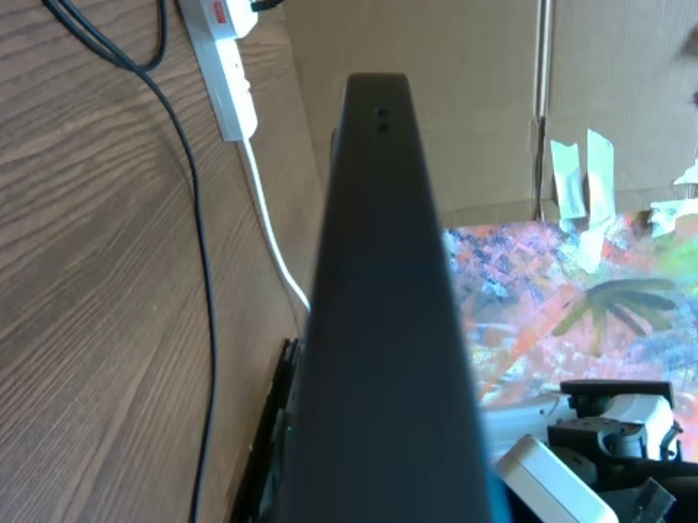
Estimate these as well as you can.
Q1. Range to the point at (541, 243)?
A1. Around 100.4 cm.

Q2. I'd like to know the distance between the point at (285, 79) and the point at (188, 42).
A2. About 32.7 cm.

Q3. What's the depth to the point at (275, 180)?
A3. About 67.3 cm from the camera.

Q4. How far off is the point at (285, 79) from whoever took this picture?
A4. About 76.4 cm from the camera.

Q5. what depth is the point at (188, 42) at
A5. Around 45.2 cm.

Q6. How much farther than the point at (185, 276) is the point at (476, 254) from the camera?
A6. Around 61.4 cm deeper.

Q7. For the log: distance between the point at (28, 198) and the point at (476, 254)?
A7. Around 89.3 cm.

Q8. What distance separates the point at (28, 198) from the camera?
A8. It's 26.1 cm away.

